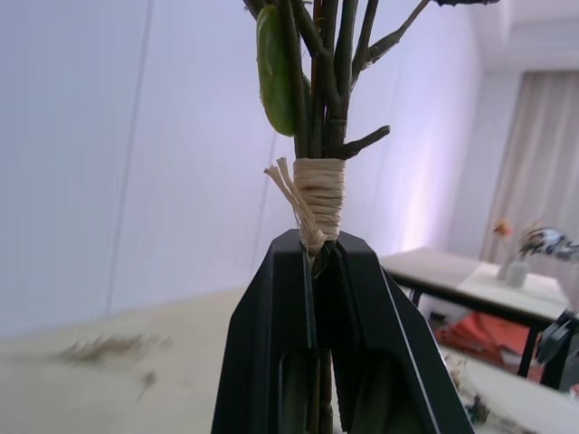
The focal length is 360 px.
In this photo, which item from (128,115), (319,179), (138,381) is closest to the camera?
(319,179)

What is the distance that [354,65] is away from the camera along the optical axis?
9.7 cm

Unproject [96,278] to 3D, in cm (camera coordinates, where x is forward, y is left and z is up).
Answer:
(59.8, 32.5, -10.2)

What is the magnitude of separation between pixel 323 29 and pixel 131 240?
61.7 centimetres

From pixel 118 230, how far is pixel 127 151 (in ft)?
0.44

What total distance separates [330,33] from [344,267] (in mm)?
60

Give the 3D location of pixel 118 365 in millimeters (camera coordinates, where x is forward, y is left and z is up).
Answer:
(437, 211, -183)

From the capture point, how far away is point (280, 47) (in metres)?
0.09

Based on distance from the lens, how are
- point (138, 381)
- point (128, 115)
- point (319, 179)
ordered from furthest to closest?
point (128, 115) → point (138, 381) → point (319, 179)

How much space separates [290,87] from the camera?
91 millimetres

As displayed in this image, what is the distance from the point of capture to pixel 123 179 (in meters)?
0.59

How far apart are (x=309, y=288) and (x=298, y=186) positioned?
0.100 feet

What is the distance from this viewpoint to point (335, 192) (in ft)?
0.29

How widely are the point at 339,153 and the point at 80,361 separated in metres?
0.47

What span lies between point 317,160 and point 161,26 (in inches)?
24.33

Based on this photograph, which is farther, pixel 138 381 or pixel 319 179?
pixel 138 381

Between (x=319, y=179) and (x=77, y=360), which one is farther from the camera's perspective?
(x=77, y=360)

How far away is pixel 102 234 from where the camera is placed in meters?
0.59

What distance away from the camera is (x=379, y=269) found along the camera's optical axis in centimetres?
7.3

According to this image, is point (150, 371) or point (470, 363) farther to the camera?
point (470, 363)

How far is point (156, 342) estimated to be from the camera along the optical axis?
1.682 feet

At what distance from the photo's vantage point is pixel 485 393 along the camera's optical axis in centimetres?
59.1

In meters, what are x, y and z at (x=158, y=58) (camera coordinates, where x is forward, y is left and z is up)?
(0.590, 0.218, 0.268)
